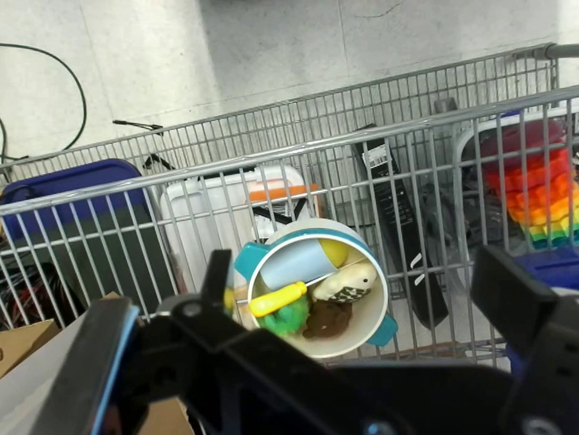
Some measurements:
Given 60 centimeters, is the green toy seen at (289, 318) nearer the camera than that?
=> yep
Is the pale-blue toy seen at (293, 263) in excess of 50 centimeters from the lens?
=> nope
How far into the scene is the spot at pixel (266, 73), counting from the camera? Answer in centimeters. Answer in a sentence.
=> From where the picture was taken, the spot at pixel (266, 73) is about 109.5 centimeters away.
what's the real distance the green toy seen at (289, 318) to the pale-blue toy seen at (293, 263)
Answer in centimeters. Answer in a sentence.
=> Measured point to point, the green toy seen at (289, 318) and the pale-blue toy seen at (293, 263) are 5.3 centimeters apart.
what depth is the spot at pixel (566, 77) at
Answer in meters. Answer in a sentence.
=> Looking through the camera, the spot at pixel (566, 77) is about 1.051 meters away.
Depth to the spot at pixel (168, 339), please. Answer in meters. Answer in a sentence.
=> The spot at pixel (168, 339) lies at roughly 0.113 meters from the camera.
